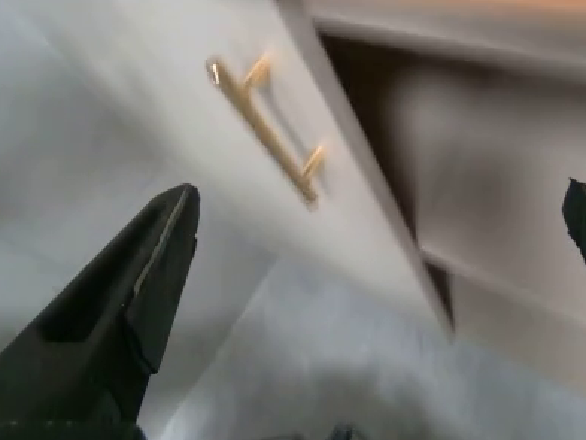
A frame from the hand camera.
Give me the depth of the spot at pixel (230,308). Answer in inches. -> Approximately 39.8 in.
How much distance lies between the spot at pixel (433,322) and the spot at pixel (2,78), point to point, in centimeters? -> Approximately 60.3 cm.
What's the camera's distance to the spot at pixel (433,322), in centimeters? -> Approximately 66.1 cm.
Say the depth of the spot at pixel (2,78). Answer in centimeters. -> Approximately 57.7 cm.
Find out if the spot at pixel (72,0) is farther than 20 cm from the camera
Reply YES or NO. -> YES.
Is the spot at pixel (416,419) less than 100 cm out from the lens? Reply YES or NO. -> YES.
